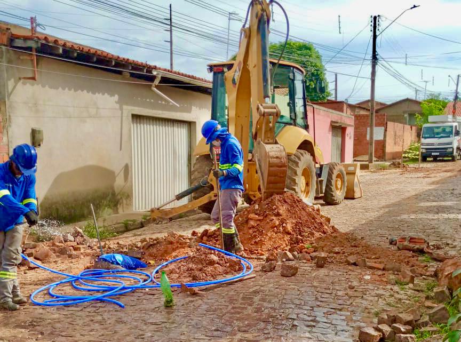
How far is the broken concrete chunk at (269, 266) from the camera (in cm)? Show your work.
Edge pixels: (261, 269), (276, 264)
Physical size ≈ 20.1 cm
Size in the image = √((276 − 261)² + (269 − 264)²) = 16 px
Focal length ≈ 420 px
Depth = focal length × physical size ÷ size in the image = 420 × 20.1 ÷ 16 = 527.6 cm
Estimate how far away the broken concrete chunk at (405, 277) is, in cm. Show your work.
Edge pixels: (397, 277), (414, 277)
Physical size ≈ 19.7 cm
Size in the image = 414 − 397 = 17 px
Depth = focal length × physical size ÷ size in the image = 420 × 19.7 ÷ 17 = 486.7 cm
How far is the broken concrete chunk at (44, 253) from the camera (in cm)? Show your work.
Edge pixels: (34, 254), (53, 254)
Physical size ≈ 28.6 cm
Size in the image = 53 − 34 = 19 px
Depth = focal length × physical size ÷ size in the image = 420 × 28.6 ÷ 19 = 632.2 cm
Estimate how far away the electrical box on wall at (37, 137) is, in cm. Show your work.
Edge pixels: (37, 127), (37, 147)
Physical size ≈ 38.6 cm
Size in the image = 147 − 127 = 20 px
Depth = focal length × physical size ÷ size in the image = 420 × 38.6 ÷ 20 = 810.6 cm
